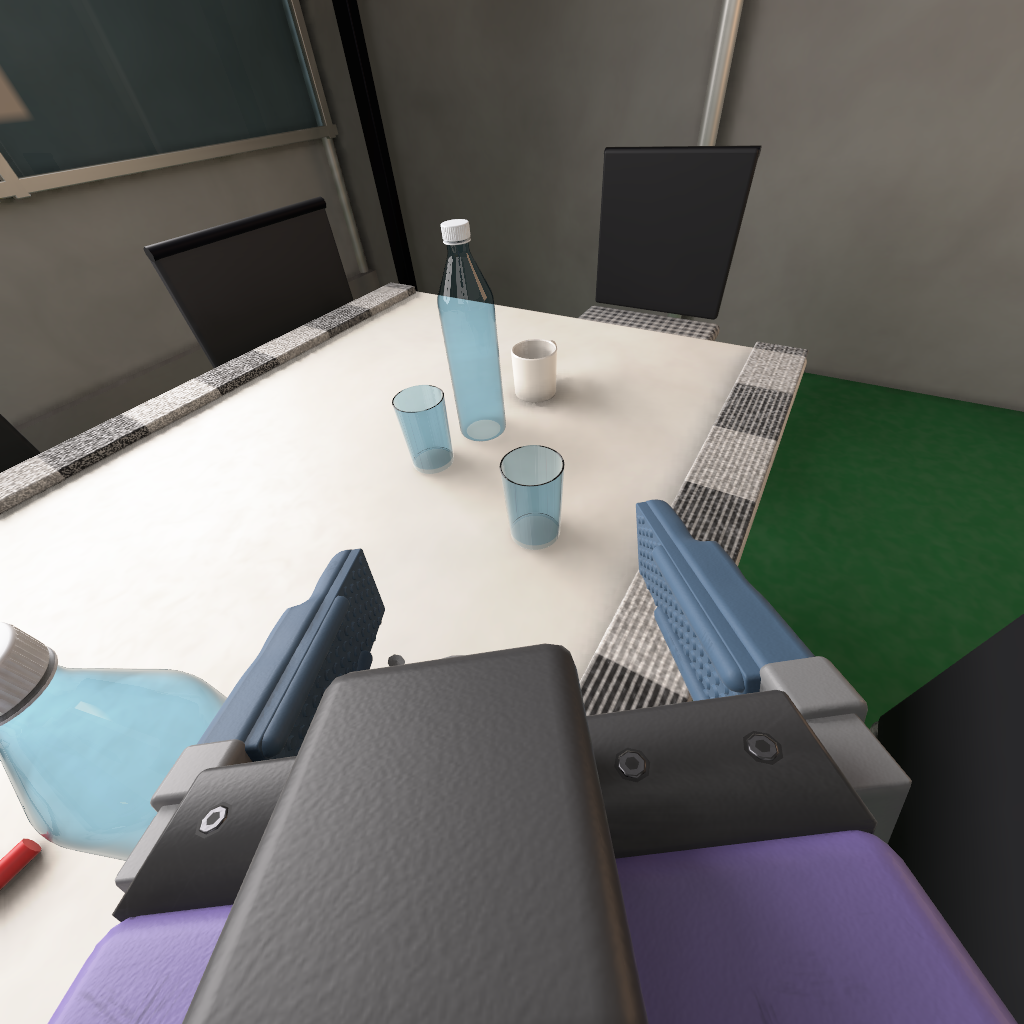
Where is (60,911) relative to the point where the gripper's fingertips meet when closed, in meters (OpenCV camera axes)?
(-0.319, 0.268, 0.157)

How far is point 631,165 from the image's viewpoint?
1331mm

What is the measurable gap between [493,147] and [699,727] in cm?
289.7

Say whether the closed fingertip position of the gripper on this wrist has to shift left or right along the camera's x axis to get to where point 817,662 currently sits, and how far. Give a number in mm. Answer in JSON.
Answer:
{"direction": "right", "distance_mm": 58}

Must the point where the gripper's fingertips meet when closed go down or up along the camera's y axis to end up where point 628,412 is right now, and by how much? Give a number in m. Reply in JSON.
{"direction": "up", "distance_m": 0.175}

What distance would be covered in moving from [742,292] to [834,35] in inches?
32.35

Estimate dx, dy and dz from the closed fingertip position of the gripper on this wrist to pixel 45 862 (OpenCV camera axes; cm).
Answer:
(-35.2, 25.0, 17.9)

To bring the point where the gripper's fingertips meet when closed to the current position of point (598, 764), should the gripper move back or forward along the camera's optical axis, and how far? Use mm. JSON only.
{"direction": "back", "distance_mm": 95}

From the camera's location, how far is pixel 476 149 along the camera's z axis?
230.5 cm

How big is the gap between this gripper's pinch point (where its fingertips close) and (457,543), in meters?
0.38

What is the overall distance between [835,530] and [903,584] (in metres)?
0.23

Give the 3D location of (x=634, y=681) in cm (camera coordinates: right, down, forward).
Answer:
(10.6, 14.7, 38.3)

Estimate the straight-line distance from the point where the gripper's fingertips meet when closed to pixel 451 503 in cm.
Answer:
43.3

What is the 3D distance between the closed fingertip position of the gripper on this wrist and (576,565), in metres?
0.35

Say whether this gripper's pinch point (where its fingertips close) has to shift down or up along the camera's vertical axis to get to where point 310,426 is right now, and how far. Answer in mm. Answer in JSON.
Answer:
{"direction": "up", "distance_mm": 160}

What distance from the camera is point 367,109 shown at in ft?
7.39

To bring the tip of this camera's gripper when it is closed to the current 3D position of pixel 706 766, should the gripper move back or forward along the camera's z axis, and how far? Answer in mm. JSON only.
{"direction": "back", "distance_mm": 98}

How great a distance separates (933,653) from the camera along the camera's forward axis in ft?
3.77

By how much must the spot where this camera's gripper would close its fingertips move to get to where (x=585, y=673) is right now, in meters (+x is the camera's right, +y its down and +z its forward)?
(0.068, 0.126, 0.234)

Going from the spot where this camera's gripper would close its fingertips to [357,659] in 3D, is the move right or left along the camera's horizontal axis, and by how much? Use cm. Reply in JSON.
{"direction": "left", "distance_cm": 4.5}
